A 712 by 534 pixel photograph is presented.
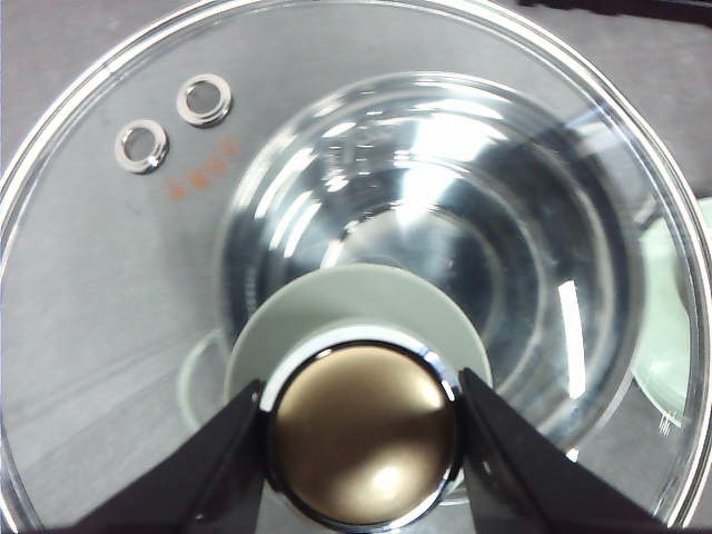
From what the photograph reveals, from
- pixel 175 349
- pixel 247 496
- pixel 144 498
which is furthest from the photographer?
pixel 175 349

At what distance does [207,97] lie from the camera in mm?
441

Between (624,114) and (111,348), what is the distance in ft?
1.284

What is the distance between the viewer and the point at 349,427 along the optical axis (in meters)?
0.103

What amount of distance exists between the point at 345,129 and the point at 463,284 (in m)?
0.160

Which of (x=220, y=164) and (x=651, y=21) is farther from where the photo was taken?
(x=651, y=21)

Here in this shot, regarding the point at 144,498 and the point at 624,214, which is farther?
the point at 624,214

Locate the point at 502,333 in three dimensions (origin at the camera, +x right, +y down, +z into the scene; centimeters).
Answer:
(10.0, 5.1, 38.3)

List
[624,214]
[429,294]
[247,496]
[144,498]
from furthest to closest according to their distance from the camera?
[624,214] → [429,294] → [247,496] → [144,498]

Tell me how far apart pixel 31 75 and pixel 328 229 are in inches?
11.92

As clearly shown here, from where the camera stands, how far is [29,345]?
1.321 feet

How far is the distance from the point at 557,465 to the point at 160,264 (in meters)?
0.392

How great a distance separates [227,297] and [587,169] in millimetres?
230

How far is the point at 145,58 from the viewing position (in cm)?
17.1

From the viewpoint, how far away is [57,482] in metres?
0.388

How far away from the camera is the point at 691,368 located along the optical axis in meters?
0.170

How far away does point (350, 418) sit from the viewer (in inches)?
4.06

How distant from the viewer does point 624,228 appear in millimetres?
309

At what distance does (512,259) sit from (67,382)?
362 millimetres

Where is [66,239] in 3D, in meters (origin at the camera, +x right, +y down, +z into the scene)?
(-0.249, -0.022, 0.416)

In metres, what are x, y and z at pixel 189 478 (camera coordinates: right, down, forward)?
(-0.028, 0.034, 0.080)

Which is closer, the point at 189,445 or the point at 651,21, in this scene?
the point at 189,445

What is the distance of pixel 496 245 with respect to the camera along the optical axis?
396 millimetres
